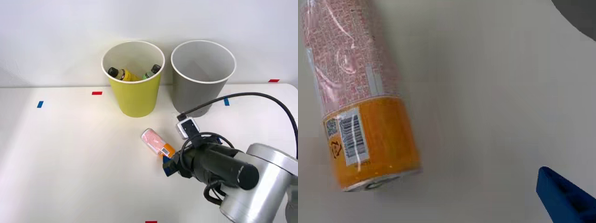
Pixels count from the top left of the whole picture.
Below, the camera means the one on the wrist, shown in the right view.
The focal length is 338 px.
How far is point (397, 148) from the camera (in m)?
0.19
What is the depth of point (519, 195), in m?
0.23
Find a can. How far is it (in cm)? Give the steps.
Location: (359, 87)
Endpoints: (319, 93), (396, 72)
Size in pixels = √((396 - 319)² + (93 - 72)²) = 80 px
True size ≈ 4.9 cm
Distance from the camera = focal length · true size / size in pixels = 338 · 4.9 / 80 = 20.7 cm
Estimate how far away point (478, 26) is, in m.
0.27
